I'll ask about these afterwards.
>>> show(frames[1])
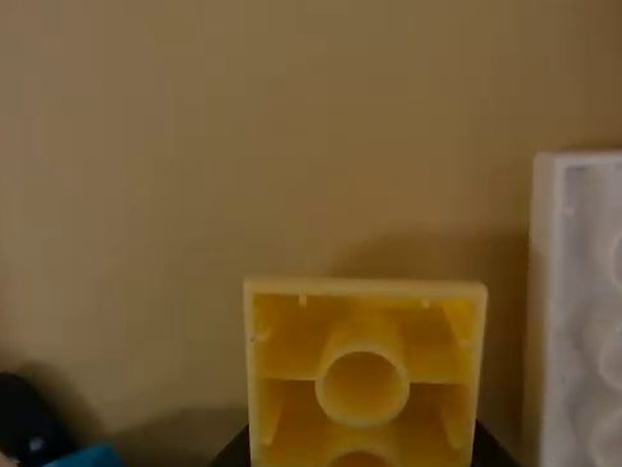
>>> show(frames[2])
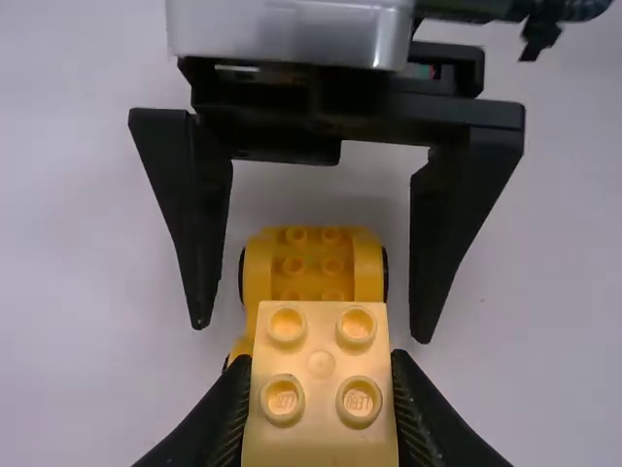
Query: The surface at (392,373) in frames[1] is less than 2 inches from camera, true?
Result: no
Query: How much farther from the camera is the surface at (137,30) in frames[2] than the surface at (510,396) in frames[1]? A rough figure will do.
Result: 9 inches
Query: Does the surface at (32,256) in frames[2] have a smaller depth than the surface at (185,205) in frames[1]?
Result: no
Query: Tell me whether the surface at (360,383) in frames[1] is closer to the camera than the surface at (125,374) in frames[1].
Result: yes
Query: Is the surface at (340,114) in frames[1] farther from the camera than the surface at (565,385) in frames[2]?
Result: no
